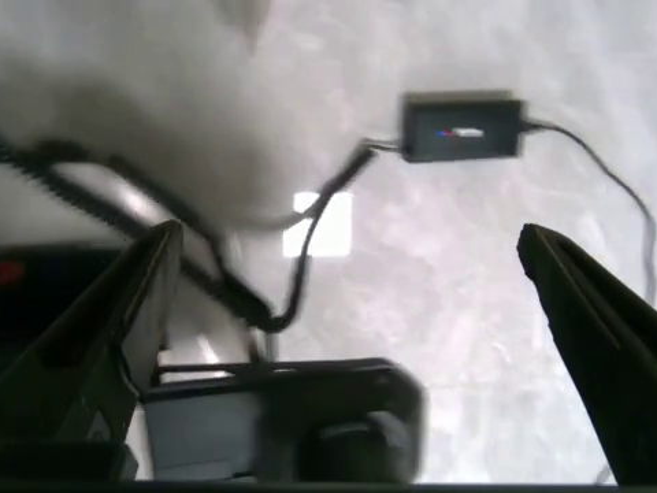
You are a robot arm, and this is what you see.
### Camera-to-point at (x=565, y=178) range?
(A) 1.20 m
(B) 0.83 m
(B) 0.83 m

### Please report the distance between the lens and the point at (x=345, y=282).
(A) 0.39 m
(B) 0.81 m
(B) 0.81 m

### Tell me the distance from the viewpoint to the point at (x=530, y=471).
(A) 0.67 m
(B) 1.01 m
(B) 1.01 m

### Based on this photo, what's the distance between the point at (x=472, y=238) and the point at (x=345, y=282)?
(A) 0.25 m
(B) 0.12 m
(A) 0.25 m

